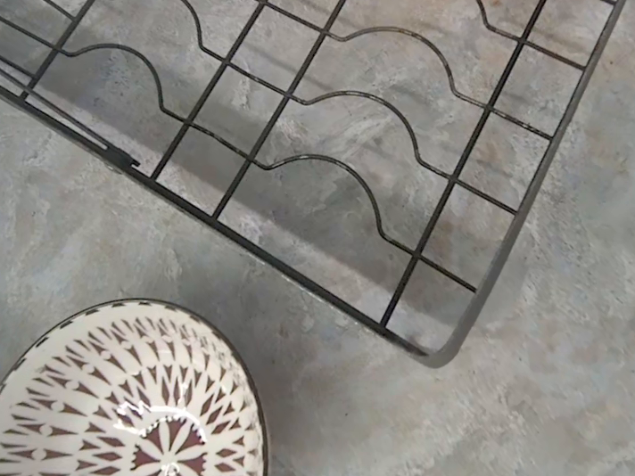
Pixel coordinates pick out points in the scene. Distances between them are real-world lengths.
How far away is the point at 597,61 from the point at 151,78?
231 millimetres

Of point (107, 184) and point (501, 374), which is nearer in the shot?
point (501, 374)

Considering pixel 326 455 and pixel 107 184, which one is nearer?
pixel 326 455

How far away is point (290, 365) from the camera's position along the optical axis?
0.284 m

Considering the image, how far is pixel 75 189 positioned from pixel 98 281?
0.050 meters

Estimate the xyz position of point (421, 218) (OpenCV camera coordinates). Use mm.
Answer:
(50, -10, 281)

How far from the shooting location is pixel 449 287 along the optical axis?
0.272 metres

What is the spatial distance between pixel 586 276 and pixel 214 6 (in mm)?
238

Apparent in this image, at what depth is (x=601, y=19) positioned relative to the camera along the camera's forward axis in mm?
276

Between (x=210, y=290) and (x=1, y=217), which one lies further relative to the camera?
(x=1, y=217)

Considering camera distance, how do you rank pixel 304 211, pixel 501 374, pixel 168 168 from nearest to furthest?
pixel 501 374
pixel 304 211
pixel 168 168

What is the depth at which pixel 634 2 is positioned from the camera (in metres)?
0.277

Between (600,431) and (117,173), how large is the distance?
260mm

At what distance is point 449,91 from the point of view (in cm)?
29.0

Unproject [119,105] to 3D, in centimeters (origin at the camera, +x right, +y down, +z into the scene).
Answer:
(-10.6, -6.9, 33.5)

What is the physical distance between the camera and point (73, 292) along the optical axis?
318 mm

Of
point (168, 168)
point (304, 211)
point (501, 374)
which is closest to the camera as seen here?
point (501, 374)

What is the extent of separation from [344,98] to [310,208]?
0.056 m

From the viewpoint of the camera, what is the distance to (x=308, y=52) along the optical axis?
0.313 meters

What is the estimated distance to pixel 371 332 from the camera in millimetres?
277

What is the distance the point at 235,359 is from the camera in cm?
23.0

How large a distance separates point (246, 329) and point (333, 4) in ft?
0.541

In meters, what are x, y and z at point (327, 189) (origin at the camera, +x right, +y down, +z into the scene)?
(0.006, -0.024, 0.296)
